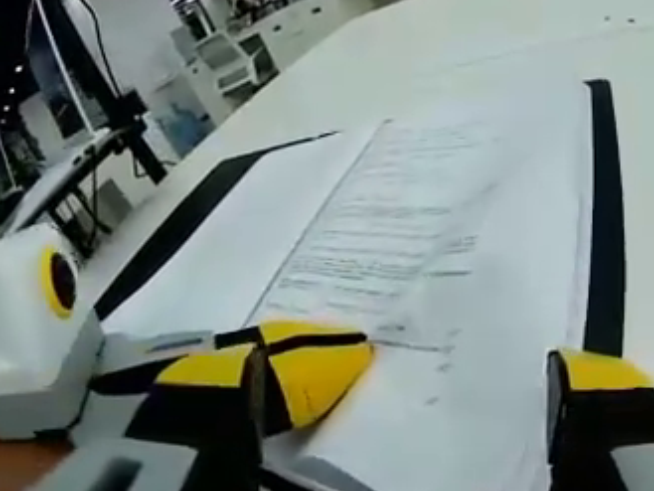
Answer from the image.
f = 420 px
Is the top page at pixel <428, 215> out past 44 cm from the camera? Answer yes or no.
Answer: No.
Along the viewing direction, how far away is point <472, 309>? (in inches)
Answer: 6.7
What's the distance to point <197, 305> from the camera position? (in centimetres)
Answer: 30.5
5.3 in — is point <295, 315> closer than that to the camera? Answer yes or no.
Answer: No.
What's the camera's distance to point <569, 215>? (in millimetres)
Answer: 177
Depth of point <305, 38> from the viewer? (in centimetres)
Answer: 257.8
